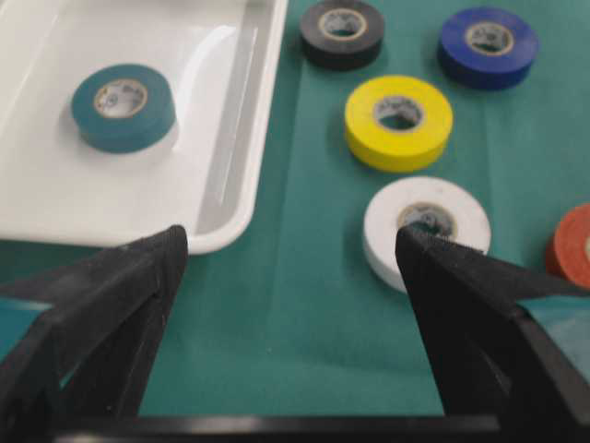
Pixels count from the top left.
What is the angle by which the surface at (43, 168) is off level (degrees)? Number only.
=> 1
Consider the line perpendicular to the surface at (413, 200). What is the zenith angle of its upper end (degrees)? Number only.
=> 3
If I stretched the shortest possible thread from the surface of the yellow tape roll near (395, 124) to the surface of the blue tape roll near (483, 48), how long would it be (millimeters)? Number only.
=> 34
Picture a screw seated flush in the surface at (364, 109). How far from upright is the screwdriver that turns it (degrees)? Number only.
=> 1
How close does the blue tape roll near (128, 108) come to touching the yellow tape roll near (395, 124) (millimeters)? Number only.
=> 123
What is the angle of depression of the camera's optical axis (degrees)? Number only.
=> 57
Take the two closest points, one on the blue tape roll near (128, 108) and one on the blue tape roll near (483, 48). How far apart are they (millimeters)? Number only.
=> 206
